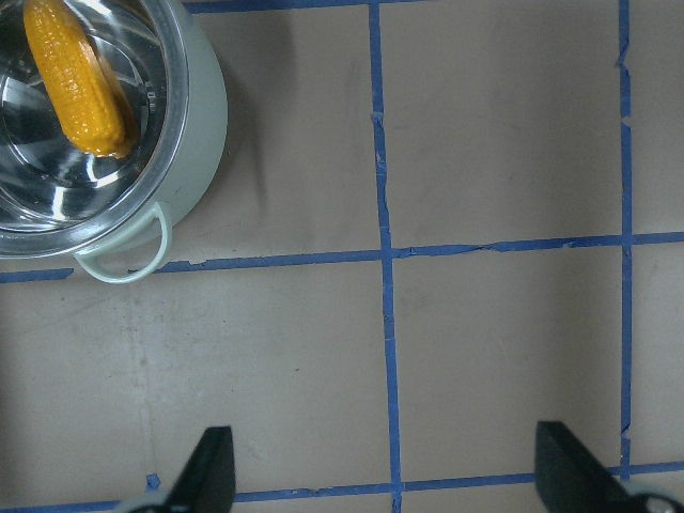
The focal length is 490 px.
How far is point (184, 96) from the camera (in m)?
0.333
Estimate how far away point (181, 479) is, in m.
0.116
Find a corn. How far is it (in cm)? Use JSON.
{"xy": [80, 80], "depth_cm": 37.3}
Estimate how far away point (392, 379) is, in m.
0.489
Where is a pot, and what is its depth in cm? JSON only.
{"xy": [199, 139], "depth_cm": 36.2}
